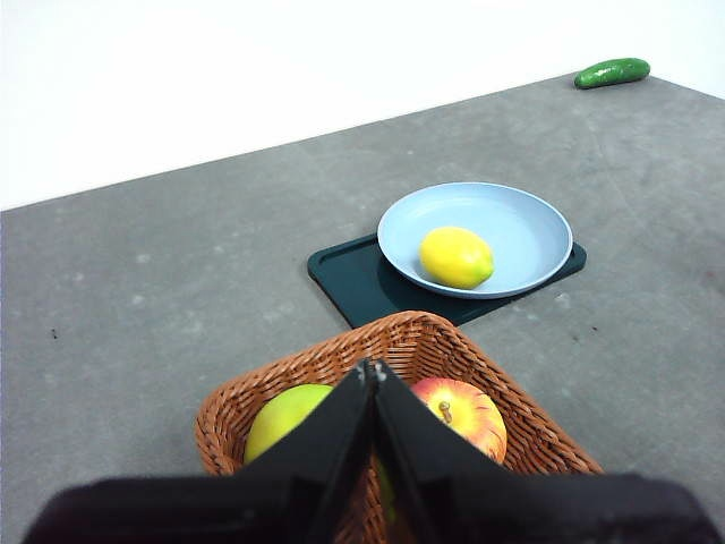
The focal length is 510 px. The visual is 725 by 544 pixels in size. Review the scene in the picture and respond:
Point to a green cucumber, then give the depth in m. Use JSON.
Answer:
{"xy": [611, 74], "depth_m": 0.954}

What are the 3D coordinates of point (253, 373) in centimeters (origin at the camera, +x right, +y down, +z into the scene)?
(-8.2, 7.0, 35.7)

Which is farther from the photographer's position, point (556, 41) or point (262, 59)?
point (556, 41)

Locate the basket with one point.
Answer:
(341,368)

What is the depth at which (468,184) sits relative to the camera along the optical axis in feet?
2.10

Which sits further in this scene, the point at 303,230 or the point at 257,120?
the point at 257,120

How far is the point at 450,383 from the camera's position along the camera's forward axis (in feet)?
1.07

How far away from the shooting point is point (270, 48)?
2.339ft

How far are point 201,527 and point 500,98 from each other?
98.4 cm

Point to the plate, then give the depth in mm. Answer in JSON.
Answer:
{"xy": [521, 226], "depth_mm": 597}

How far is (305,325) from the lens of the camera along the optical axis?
48.4cm

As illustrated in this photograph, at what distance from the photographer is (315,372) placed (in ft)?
1.22

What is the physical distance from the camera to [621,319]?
482 millimetres

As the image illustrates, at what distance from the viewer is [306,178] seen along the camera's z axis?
0.71 metres

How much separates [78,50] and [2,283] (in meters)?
0.28

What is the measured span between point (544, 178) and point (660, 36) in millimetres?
617

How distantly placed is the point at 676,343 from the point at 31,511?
52.0 cm

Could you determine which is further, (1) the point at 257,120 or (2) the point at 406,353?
(1) the point at 257,120

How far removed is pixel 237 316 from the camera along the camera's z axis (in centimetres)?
49.6

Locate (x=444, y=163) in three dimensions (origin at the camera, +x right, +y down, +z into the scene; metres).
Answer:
(0.106, -0.157, 0.740)
